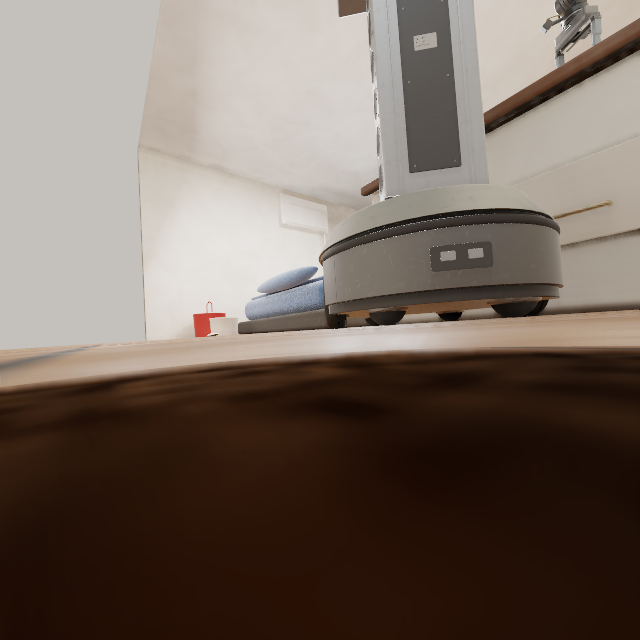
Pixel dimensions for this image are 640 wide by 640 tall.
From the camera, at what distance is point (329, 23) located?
2.470 metres

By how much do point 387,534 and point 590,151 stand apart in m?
1.252

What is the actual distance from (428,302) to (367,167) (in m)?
4.996

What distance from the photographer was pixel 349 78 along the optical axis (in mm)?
3028

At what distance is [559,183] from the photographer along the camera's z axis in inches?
35.31

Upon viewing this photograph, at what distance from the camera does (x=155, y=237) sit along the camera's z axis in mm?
3928

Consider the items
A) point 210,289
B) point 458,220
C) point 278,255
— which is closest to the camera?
point 458,220

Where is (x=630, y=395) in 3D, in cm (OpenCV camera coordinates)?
(18.7, 4.6, 16.9)

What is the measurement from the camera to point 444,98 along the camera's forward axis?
1.925 ft

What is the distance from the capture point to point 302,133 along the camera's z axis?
150.69 inches

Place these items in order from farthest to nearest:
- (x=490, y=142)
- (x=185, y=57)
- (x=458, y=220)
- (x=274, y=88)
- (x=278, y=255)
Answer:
(x=278, y=255)
(x=274, y=88)
(x=185, y=57)
(x=490, y=142)
(x=458, y=220)

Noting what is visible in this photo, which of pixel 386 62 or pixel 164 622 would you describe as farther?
pixel 386 62

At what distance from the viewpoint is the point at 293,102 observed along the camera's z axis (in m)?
3.299

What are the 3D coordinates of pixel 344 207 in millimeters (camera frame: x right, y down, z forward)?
(541, -2483, 6197)

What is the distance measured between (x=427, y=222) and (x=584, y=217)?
732 mm

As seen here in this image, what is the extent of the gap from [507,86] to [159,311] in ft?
16.916

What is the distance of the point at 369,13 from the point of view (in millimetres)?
660

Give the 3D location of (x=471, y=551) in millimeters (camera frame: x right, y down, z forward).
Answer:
(34, 52, 63)

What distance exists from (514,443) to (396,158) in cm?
63.1

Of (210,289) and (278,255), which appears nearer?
(210,289)

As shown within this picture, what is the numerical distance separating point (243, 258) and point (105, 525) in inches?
192.71

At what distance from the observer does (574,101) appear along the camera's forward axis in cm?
87.5

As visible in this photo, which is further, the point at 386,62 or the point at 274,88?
the point at 274,88
